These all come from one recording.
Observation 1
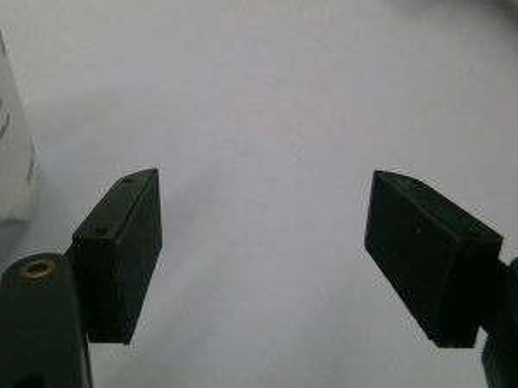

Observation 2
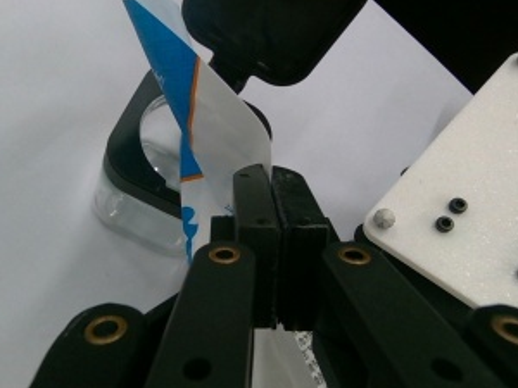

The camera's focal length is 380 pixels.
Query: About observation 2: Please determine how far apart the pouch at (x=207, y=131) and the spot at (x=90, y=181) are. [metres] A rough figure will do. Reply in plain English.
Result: A straight line from the pouch at (x=207, y=131) to the spot at (x=90, y=181) would be 0.14 m long.
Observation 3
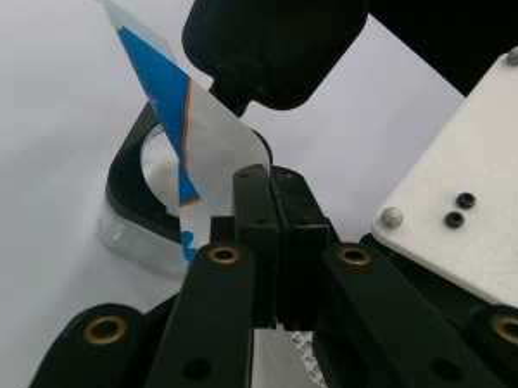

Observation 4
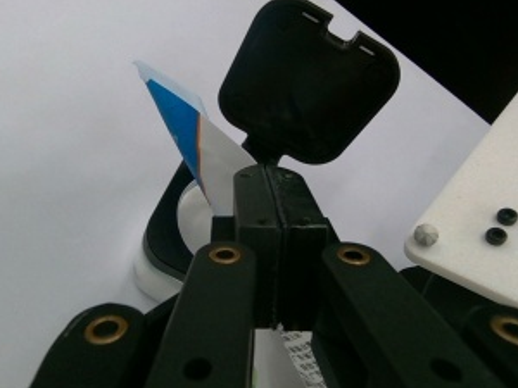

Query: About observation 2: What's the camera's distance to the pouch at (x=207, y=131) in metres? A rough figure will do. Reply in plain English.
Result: Relative to the camera, the pouch at (x=207, y=131) sits at a depth of 0.13 m.
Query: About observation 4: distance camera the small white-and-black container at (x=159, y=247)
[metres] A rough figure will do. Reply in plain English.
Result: The estimated depth of the small white-and-black container at (x=159, y=247) from the camera is 0.17 m.
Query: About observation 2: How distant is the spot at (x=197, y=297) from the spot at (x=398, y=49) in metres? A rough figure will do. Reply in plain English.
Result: The spot at (x=398, y=49) and the spot at (x=197, y=297) are 0.46 m apart.
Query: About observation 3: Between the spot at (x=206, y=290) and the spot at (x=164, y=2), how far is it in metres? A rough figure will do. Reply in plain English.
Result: As the crow flies, the spot at (x=164, y=2) to the spot at (x=206, y=290) is 0.34 m.
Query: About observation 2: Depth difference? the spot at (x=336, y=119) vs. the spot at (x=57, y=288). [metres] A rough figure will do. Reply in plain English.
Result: Compared with the spot at (x=57, y=288), the spot at (x=336, y=119) is farther from the lens by 0.15 m.
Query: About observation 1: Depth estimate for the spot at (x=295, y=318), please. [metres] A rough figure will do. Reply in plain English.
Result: The depth of the spot at (x=295, y=318) is 0.17 m.
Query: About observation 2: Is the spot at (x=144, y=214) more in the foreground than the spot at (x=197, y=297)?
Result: no
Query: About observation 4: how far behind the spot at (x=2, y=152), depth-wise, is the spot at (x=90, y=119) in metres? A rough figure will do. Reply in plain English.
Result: Behind the spot at (x=2, y=152), at a greater camera distance, sits the spot at (x=90, y=119), by 0.04 m.
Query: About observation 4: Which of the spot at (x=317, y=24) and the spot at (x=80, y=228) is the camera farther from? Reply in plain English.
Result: As for the spot at (x=317, y=24) and the spot at (x=80, y=228), the farther away is the spot at (x=80, y=228).
